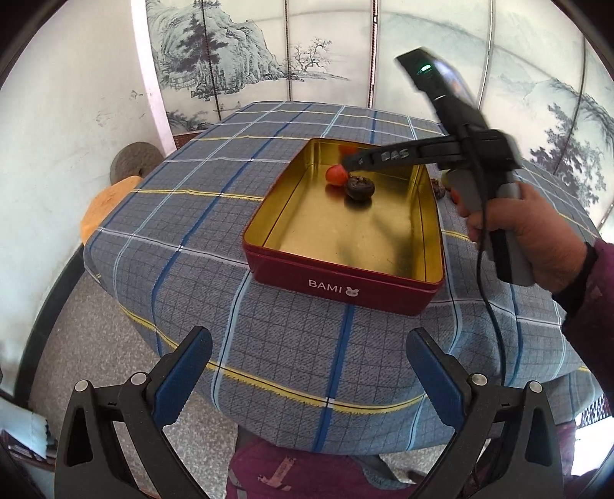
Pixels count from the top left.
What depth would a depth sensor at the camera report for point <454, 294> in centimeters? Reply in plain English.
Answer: It's about 20.8 cm away.
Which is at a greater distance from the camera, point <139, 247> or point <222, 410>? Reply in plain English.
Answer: I'd go with point <139, 247>.
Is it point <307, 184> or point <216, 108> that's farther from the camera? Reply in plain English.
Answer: Probably point <216, 108>.
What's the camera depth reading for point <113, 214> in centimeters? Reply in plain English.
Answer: Its depth is about 31.7 cm.
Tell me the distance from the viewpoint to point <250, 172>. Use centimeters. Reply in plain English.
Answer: I'd estimate 36.0 cm.
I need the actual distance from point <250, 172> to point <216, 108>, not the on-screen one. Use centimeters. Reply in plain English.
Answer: ~129.2 cm
